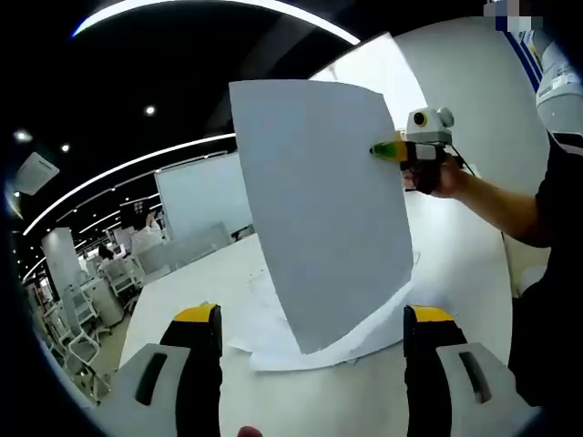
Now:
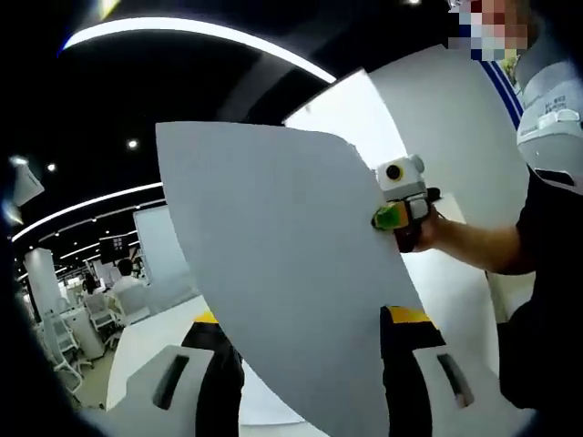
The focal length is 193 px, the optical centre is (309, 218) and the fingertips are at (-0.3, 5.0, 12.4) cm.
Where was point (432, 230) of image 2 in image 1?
[452, 180]
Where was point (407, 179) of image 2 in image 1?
[430, 127]
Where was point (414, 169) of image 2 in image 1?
[438, 120]
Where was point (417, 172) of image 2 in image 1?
[441, 124]
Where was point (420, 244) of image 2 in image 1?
[438, 190]
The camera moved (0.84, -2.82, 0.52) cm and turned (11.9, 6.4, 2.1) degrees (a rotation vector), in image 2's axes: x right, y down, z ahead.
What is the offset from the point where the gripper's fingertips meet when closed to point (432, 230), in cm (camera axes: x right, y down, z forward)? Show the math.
In image 1: (452, 180)
Lens distortion: too large to triangulate
Estimated depth: about 27.6 cm
Right of the camera: about 20.7 cm
Down from the camera: about 2.0 cm
From the fingertips = (right, down, depth) - fingertips = (20.7, 2.0, 27.6) - (-0.3, 5.0, 12.4) = (21.0, -3.0, 15.2) cm
Between the fingers? no
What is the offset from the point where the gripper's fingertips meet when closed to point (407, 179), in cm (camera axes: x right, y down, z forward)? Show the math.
In image 1: (430, 127)
Lens distortion: too large to triangulate
Estimated depth: about 26.0 cm
Right of the camera: about 14.9 cm
Down from the camera: about -5.9 cm
From the fingertips = (right, down, depth) - fingertips = (14.9, -5.9, 26.0) - (-0.3, 5.0, 12.4) = (15.2, -10.9, 13.6) cm
Between the fingers? no
